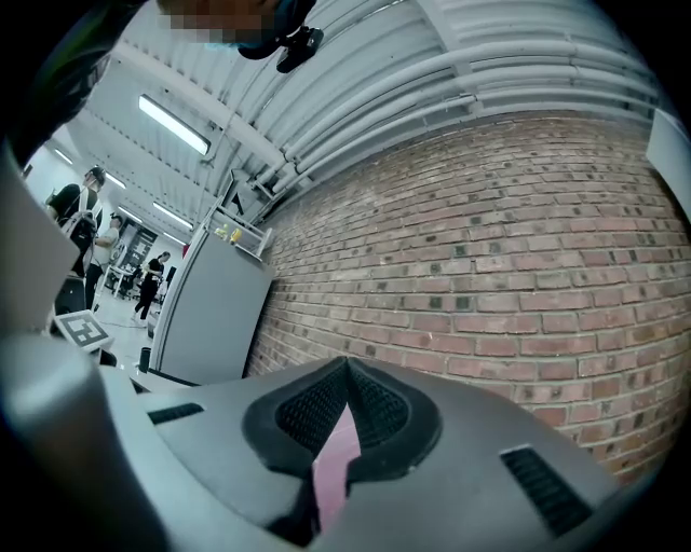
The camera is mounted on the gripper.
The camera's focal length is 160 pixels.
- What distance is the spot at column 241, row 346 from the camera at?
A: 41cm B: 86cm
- B
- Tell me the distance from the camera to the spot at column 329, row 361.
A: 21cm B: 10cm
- B
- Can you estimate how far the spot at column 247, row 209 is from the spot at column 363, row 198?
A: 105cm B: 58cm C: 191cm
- C
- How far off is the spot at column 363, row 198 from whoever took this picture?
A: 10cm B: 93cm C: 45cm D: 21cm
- B
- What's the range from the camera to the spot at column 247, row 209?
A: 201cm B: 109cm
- A
